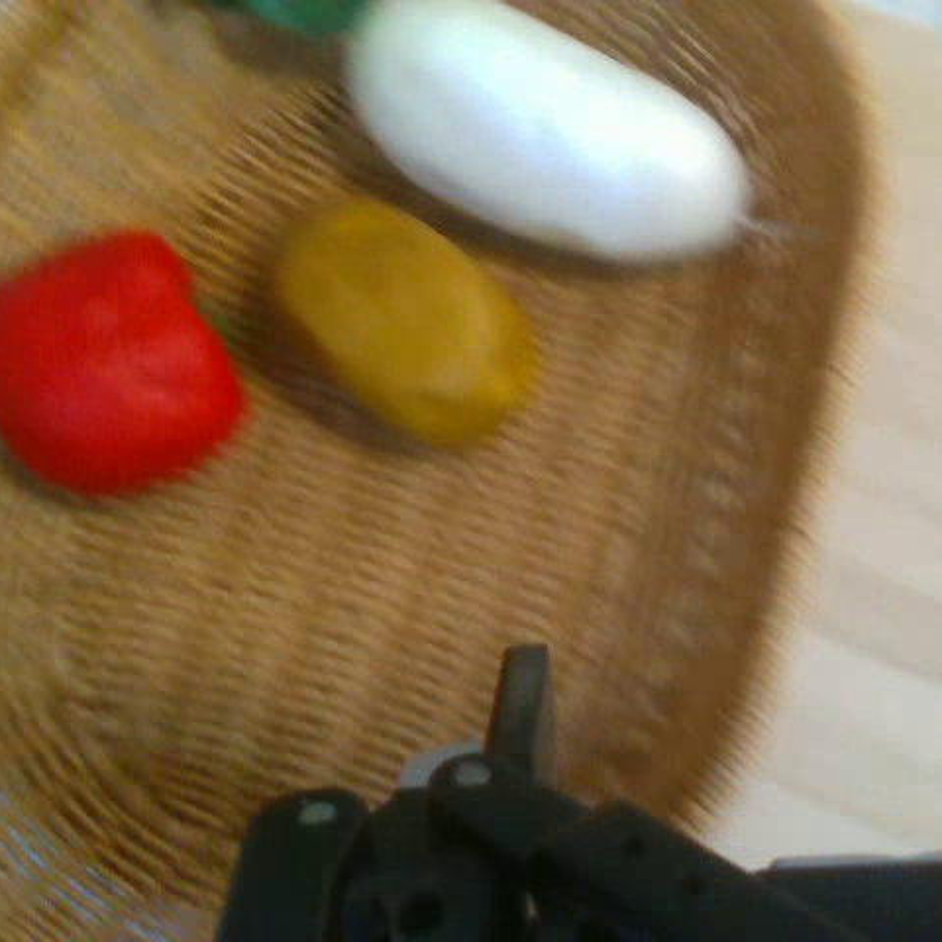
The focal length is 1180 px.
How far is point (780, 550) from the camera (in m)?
0.303
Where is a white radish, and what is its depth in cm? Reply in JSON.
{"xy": [546, 128], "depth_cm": 33.6}
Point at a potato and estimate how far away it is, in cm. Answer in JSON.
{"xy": [407, 344], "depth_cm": 32.8}
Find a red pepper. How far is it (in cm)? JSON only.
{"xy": [97, 364], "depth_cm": 31.9}
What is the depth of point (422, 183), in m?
0.363
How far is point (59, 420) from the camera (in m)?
0.319
